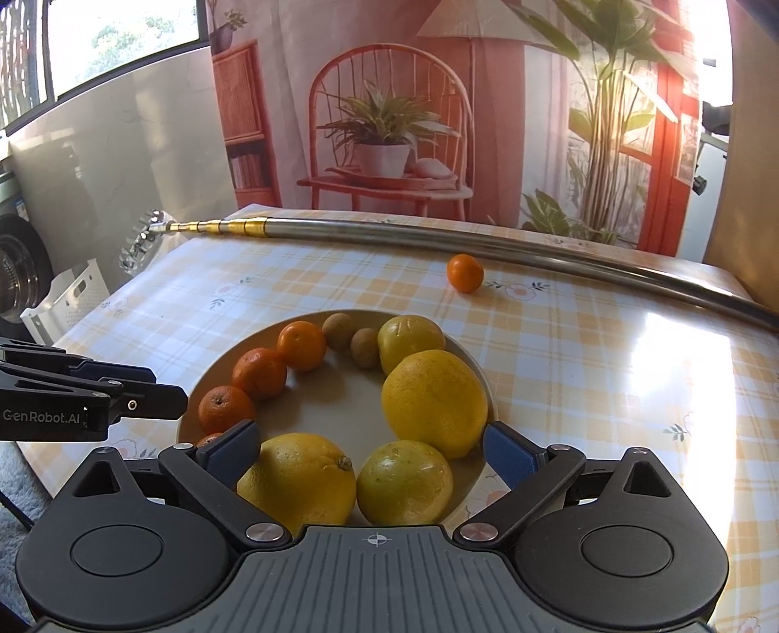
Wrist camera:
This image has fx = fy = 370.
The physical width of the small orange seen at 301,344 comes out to 3 cm.
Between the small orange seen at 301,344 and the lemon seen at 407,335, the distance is 7 cm.
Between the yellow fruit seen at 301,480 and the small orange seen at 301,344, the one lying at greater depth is the small orange.
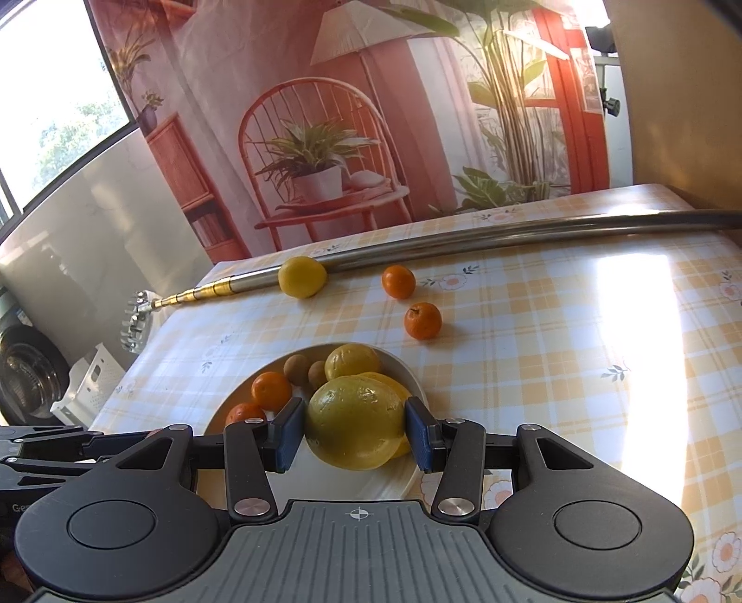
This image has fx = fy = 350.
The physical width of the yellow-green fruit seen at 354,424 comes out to 4 cm.
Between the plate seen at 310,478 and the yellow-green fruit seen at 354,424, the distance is 15 cm.
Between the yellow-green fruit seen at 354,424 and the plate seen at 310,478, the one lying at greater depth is the plate.
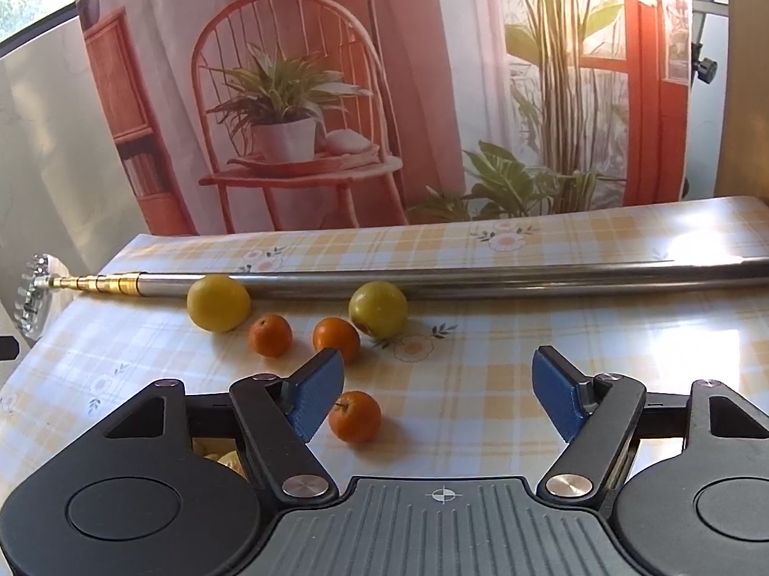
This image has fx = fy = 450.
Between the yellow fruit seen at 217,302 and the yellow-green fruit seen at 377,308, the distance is 16 cm.
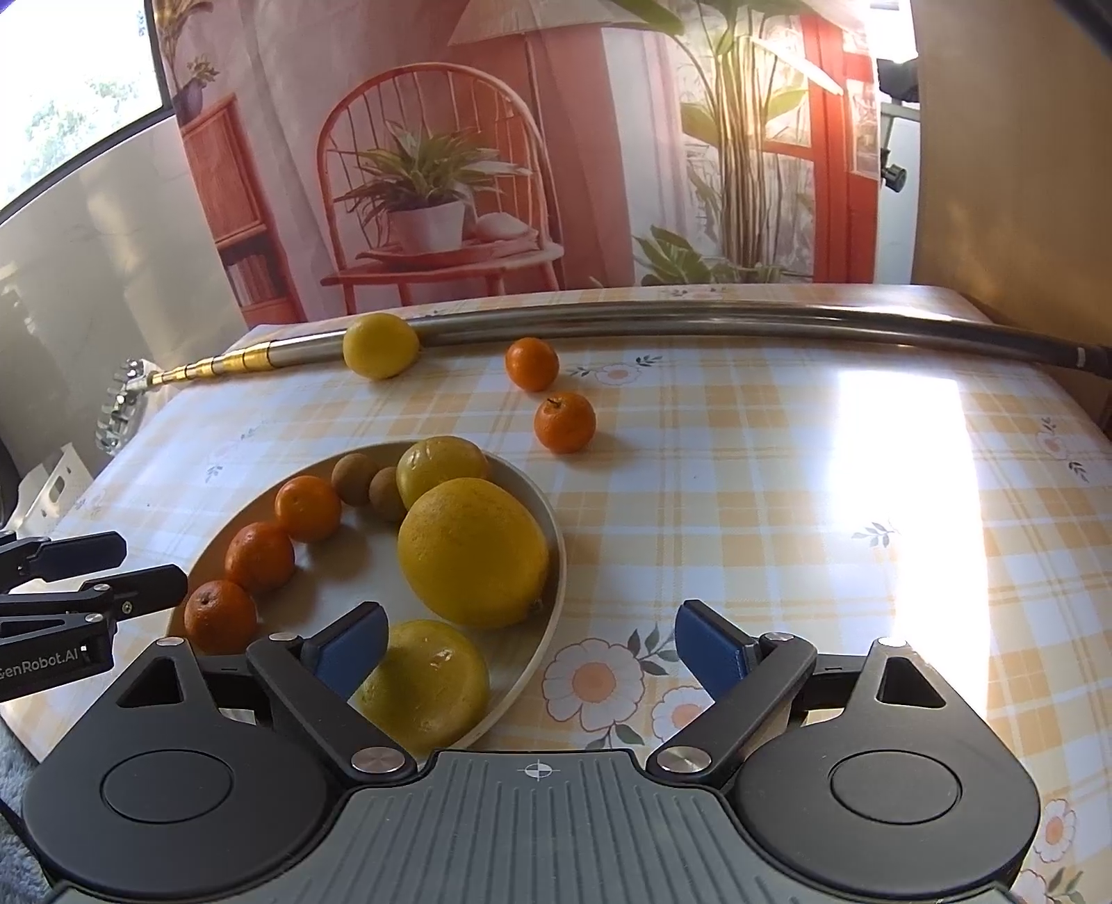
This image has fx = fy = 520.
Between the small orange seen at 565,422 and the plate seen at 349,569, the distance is 14 cm.
